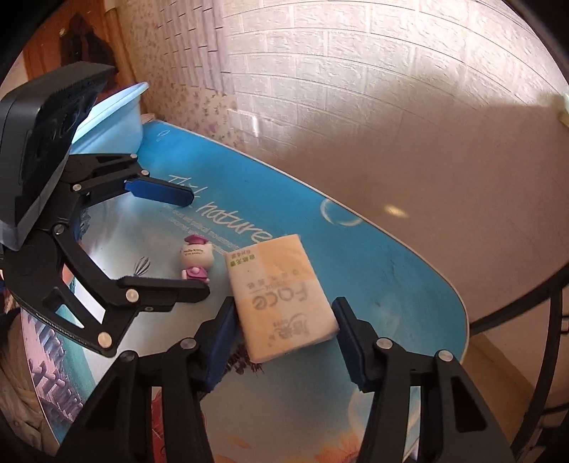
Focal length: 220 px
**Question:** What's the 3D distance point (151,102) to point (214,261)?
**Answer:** 79.4 inches

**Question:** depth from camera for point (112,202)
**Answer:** 7.5 inches

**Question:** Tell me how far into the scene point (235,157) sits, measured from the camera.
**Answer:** 8.5 inches

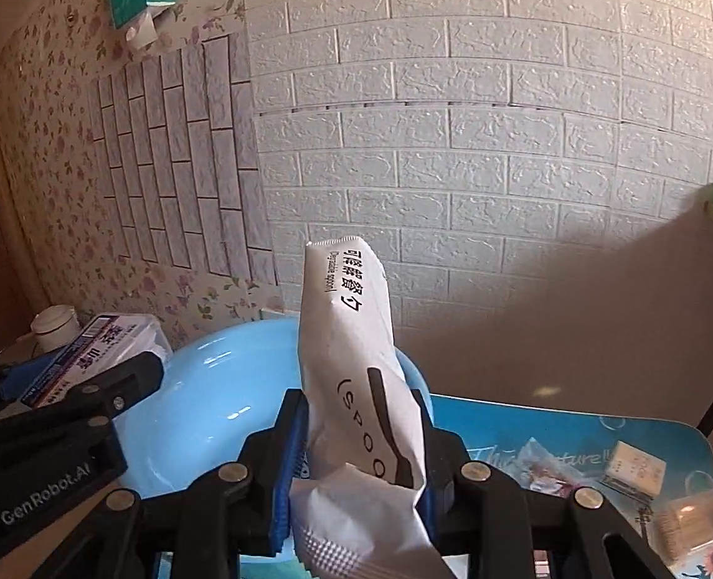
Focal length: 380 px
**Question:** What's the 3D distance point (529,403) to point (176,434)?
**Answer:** 30.0 inches

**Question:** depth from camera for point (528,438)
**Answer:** 13.3 inches

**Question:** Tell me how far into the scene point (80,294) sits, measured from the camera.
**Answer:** 54.5 inches

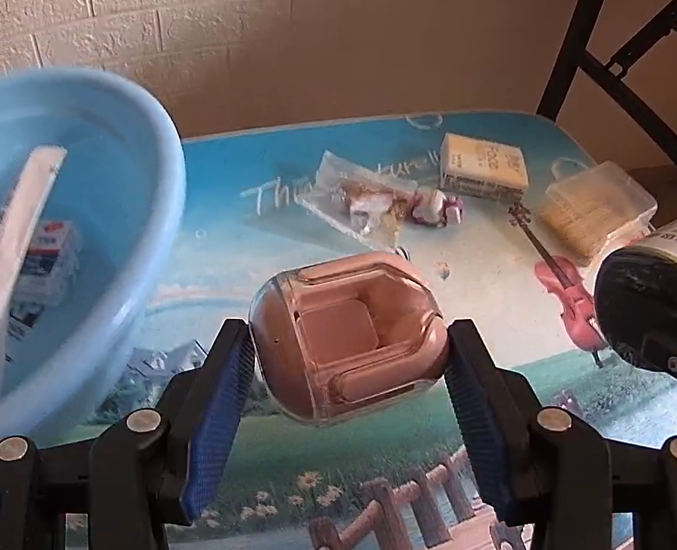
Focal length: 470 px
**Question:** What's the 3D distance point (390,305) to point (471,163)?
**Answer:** 9.3 inches

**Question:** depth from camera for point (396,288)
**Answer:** 4.5 inches

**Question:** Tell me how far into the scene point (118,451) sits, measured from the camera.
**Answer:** 2.8 inches

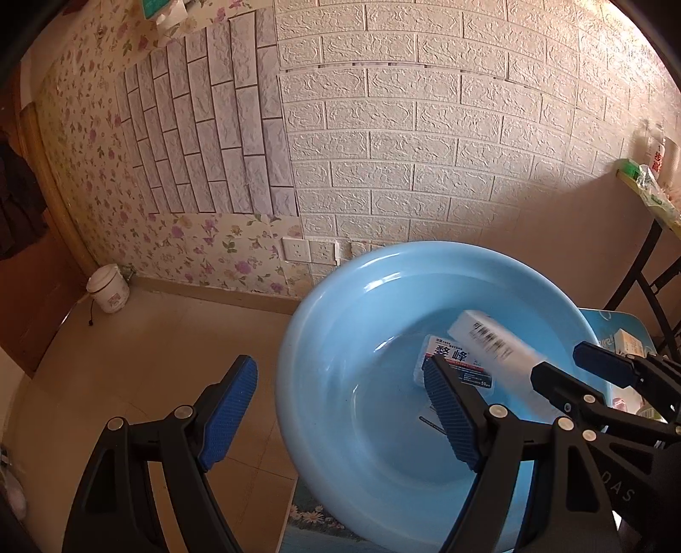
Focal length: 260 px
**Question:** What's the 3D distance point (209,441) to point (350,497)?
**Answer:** 3.0 inches

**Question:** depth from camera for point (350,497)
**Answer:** 3.8 inches

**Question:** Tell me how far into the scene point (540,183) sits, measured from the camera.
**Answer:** 18.2 inches

